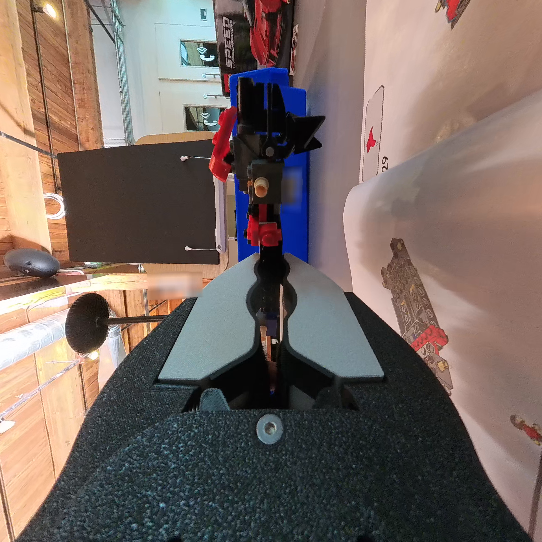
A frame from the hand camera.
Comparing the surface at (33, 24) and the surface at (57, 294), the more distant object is the surface at (33, 24).
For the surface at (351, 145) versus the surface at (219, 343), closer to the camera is the surface at (219, 343).
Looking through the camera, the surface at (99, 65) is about 375 cm away.
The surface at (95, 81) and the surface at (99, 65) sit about 47 cm from each other.
